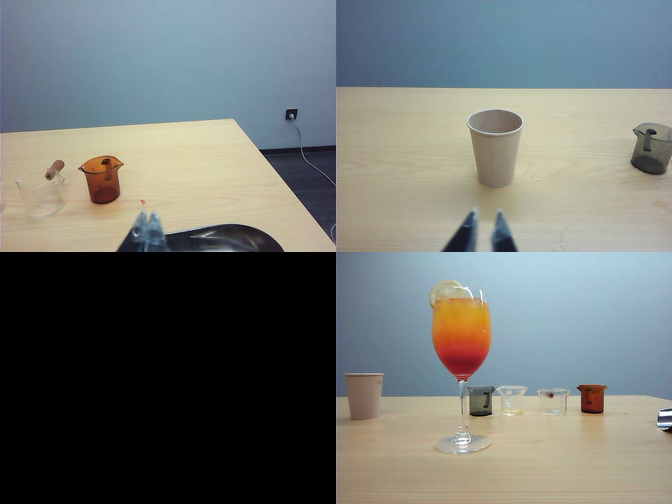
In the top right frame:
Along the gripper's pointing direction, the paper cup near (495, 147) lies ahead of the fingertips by 181 millimetres.
